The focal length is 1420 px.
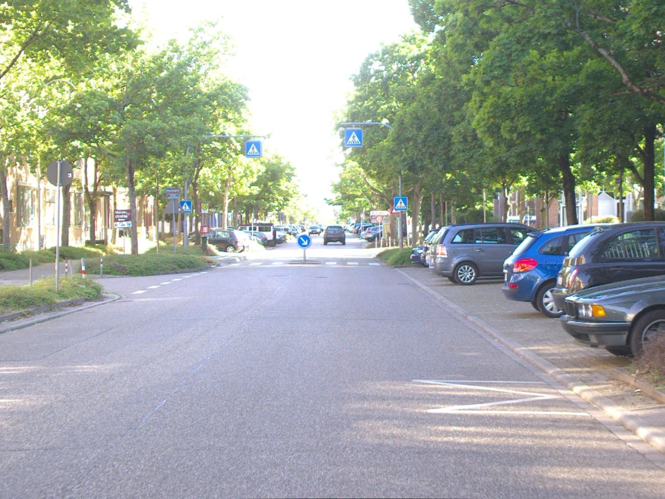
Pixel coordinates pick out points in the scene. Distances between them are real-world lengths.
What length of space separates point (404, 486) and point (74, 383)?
6508 millimetres

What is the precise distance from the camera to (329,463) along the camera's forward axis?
30.6 feet

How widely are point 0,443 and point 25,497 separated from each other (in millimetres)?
2083

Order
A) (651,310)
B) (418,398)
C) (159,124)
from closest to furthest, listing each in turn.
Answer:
1. (418,398)
2. (651,310)
3. (159,124)

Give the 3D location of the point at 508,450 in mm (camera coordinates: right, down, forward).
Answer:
(1235, 1399, 9959)

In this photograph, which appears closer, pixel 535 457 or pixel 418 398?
pixel 535 457

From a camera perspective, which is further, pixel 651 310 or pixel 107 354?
pixel 107 354

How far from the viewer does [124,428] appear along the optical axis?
1082 centimetres

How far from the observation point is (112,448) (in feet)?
32.1

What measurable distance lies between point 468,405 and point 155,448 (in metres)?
3.61

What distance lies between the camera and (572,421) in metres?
11.5

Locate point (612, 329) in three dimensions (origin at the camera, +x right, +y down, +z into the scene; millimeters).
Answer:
(2911, 827, 14811)

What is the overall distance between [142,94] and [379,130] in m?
22.0

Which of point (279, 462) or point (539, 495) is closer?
point (539, 495)

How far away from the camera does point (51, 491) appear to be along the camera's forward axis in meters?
8.28

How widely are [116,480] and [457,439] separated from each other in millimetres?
2933

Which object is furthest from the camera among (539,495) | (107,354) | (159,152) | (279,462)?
(159,152)

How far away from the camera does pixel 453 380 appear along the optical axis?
14.6 metres

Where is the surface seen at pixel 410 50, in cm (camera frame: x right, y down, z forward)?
(426, -1089, 7849)

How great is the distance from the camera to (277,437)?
34.3ft

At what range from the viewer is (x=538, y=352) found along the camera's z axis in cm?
1753

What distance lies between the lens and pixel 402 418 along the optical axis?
11.5m

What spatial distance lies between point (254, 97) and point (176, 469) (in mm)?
65851
